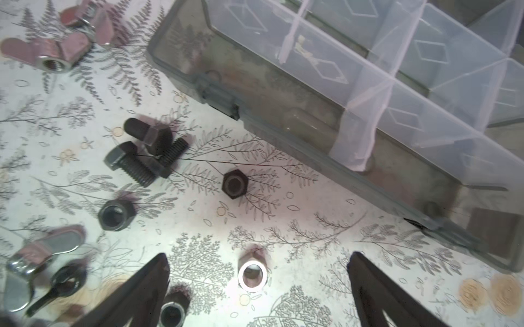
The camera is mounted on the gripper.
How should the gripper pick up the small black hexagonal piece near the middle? Pinch it gently across opposite flat sides
For my lab report, what is the width of the black nut at pixel (235, 184)? around 2.3 cm
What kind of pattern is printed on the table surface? Leafy sprigs and small flowers
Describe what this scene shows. Small dark and shiny metal hardware pieces are spread out on a pale surface. A see-through plastic organizer with dividers sits at the upper right, and the two dark gripper fingers show at the bottom edge.
